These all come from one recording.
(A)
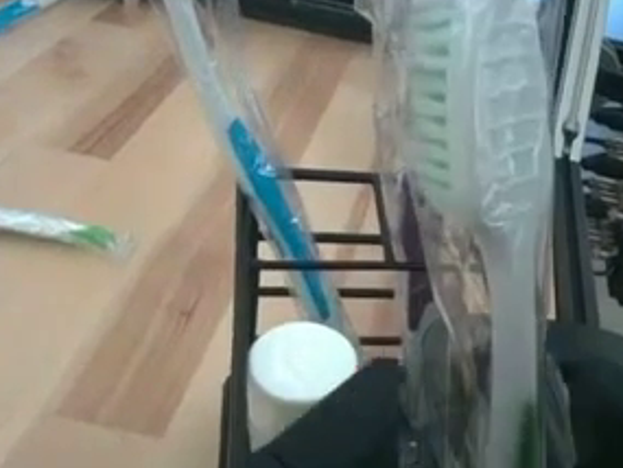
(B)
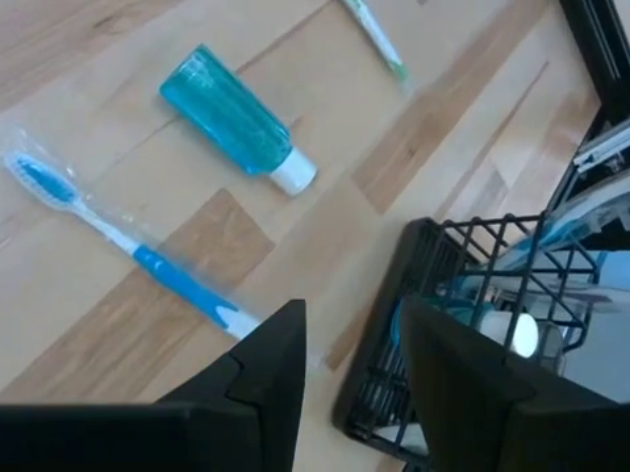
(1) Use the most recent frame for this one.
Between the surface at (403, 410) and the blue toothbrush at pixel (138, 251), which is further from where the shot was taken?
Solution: the surface at (403, 410)
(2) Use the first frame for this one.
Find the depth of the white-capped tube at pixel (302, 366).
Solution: 14.4 cm
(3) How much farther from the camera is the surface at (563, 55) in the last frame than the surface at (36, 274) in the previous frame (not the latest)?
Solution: 15.1 cm
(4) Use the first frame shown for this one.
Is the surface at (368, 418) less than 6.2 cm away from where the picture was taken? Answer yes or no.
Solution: no
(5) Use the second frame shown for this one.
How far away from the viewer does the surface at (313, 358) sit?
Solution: 26.5 cm
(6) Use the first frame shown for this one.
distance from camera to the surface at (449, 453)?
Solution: 10.3 cm
